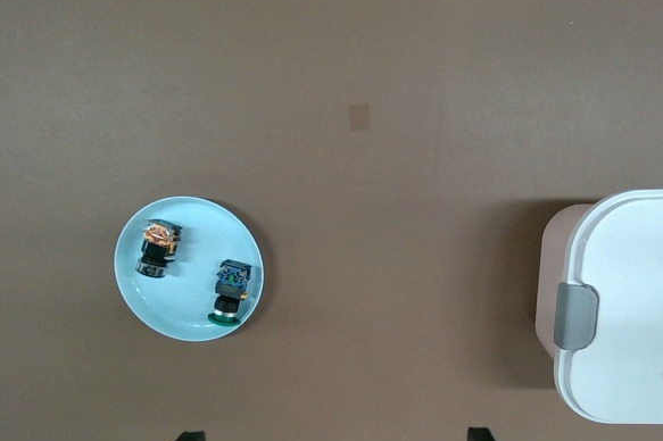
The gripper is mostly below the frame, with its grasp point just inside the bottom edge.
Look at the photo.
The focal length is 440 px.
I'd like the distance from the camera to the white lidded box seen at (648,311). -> 0.41 m
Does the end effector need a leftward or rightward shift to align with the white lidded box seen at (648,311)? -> right
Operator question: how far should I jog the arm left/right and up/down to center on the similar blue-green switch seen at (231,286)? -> left: 0.16 m / up: 0.01 m
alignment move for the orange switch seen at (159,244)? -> left: 0.24 m / up: 0.06 m
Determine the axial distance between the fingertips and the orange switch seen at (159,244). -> 0.37 m
